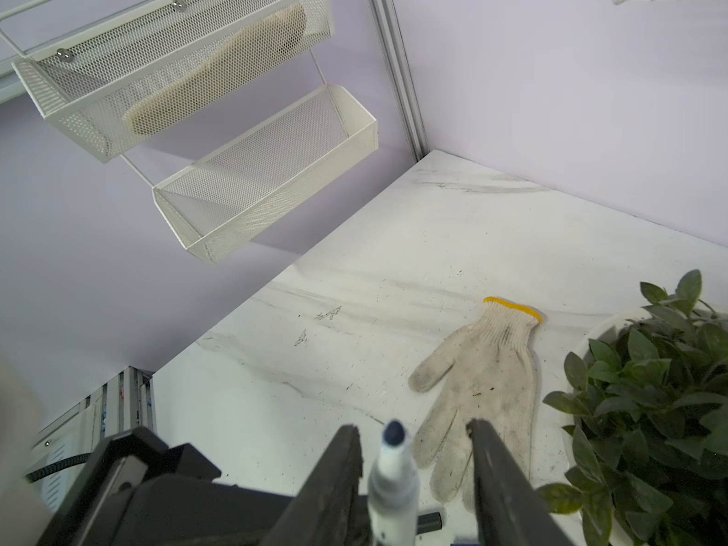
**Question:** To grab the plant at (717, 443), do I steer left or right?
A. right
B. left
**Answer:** A. right

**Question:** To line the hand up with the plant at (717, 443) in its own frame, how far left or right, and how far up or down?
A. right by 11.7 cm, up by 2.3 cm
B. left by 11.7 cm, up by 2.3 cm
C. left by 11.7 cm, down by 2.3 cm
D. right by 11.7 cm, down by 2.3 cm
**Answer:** D. right by 11.7 cm, down by 2.3 cm

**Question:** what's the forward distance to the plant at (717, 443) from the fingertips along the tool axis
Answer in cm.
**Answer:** 1.3 cm

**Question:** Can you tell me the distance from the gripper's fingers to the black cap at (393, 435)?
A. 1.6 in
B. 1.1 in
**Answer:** B. 1.1 in

